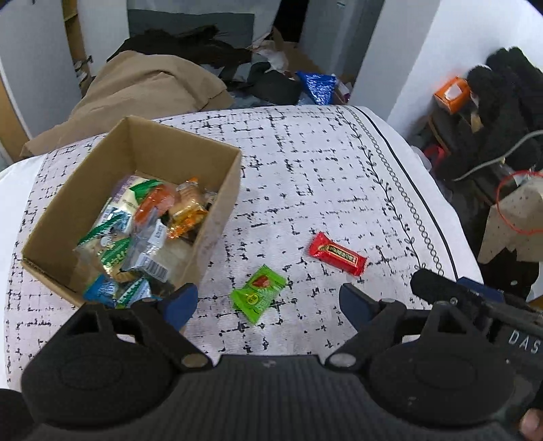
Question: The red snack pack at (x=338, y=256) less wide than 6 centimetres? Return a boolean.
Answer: true

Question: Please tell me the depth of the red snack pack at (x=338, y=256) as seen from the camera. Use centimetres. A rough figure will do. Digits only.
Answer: 28

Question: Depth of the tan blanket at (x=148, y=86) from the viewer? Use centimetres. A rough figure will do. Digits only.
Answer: 54

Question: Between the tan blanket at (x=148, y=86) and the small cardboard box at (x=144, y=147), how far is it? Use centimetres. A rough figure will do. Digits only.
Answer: 41

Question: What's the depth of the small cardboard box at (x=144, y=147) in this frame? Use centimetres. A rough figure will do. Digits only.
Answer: 28

